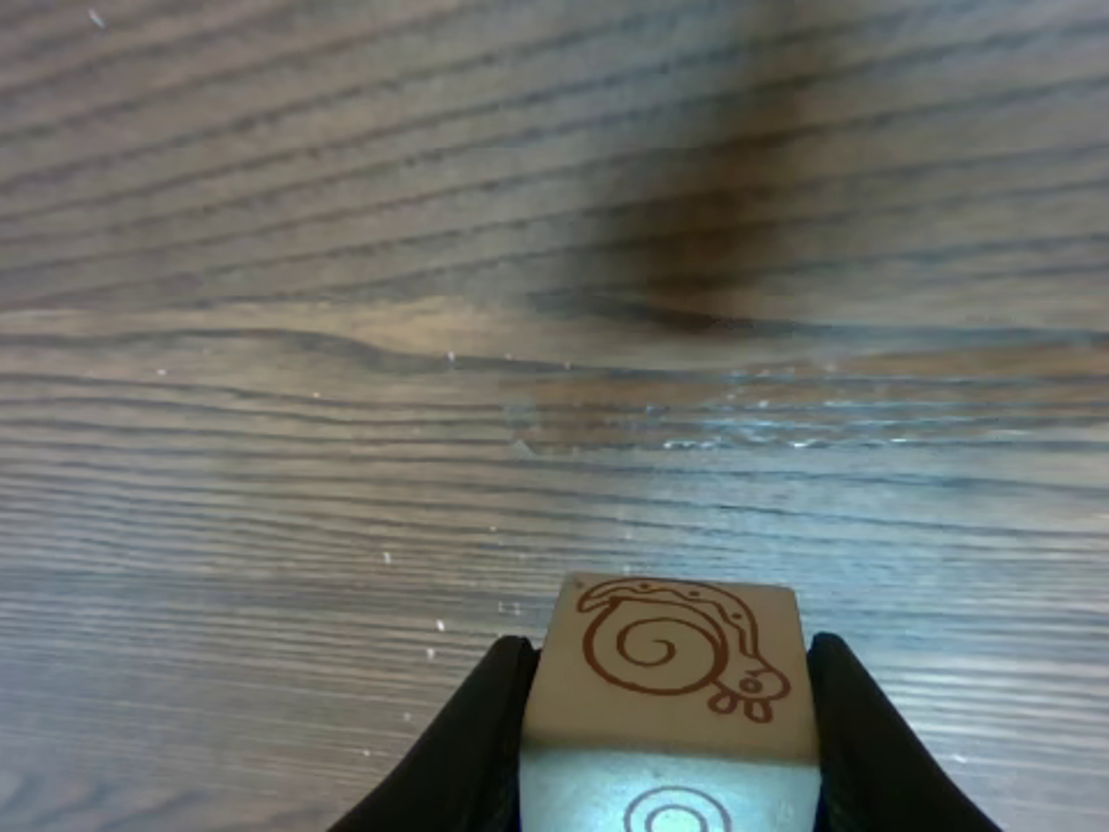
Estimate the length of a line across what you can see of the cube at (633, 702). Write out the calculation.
Physical span ~ 3.0 cm
Opposite edges: (527, 702), (812, 702)
Span in pixels = 812 - 527 = 285 px
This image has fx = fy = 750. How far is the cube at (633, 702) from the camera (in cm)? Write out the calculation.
Depth = focal length * physical span / span in pixels = 750 * 3.0 / 285 = 7.9 cm
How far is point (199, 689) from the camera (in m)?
0.219
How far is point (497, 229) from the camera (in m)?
0.139
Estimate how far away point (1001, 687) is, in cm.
16.6
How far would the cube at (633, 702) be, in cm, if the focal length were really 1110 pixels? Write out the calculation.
Depth = focal length * physical span / span in pixels = 1110 * 3.0 / 285 = 11.7 cm
